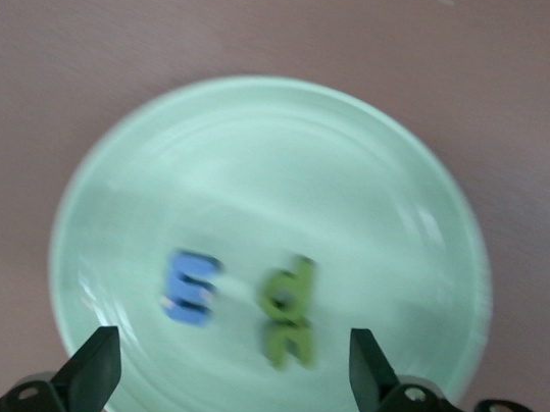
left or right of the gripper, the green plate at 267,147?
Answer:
right
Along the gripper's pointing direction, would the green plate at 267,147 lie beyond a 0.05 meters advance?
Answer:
no
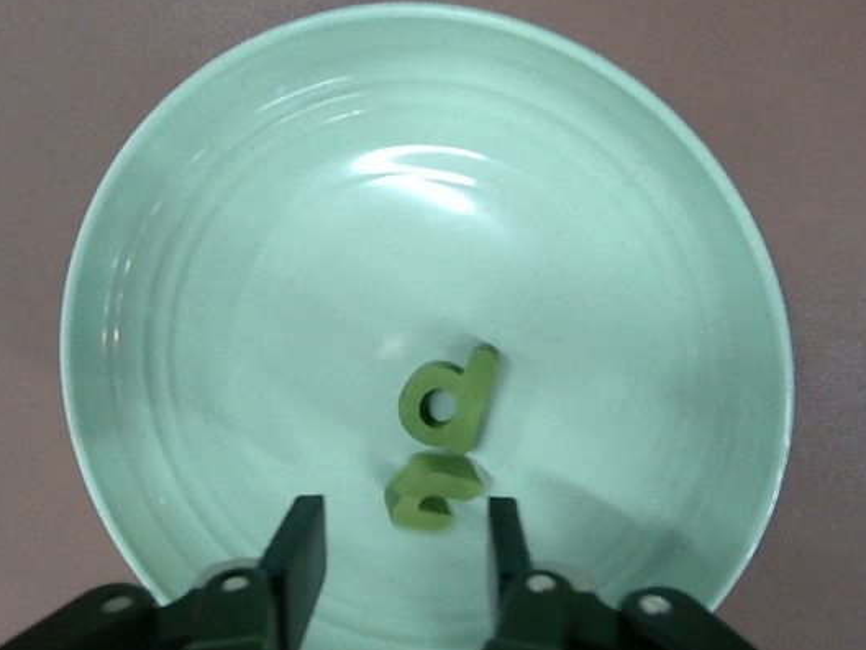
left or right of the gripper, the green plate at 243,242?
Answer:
left
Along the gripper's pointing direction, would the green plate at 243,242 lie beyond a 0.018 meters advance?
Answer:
yes
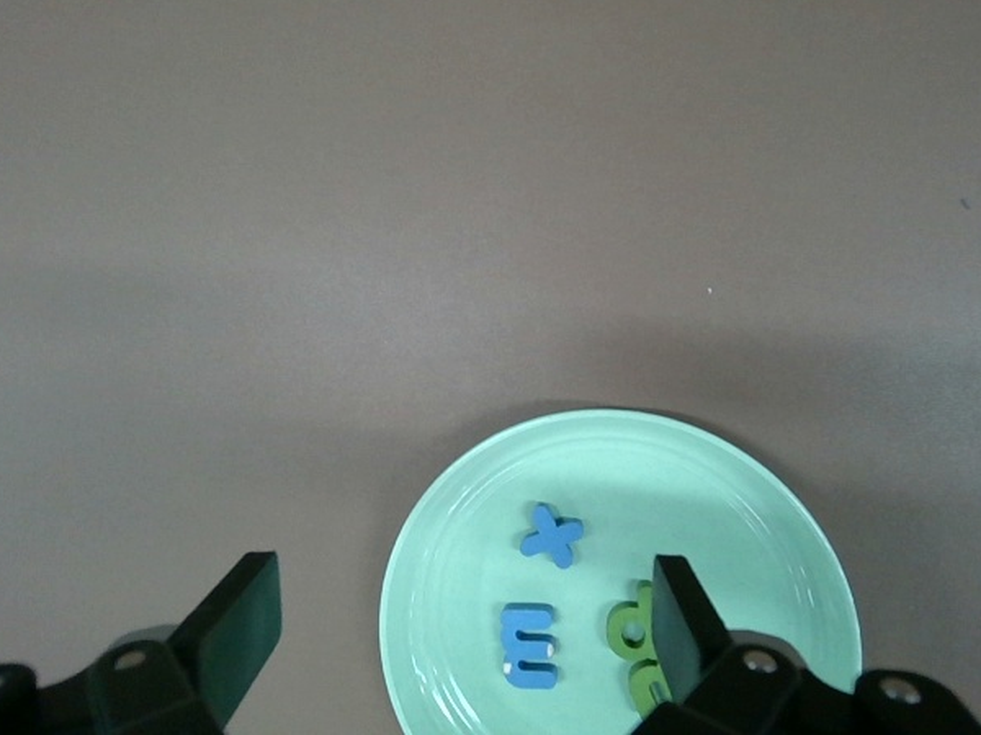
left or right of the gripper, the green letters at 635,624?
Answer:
right
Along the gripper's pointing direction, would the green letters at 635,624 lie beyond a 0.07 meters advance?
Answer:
yes
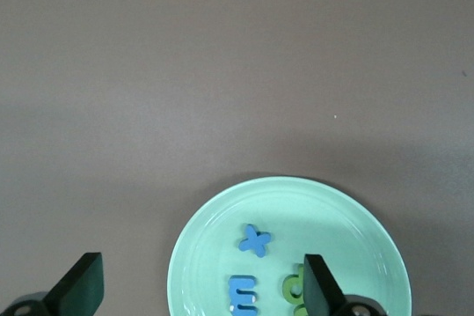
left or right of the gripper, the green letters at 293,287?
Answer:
right
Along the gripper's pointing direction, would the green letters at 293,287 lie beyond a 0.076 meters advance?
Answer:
yes
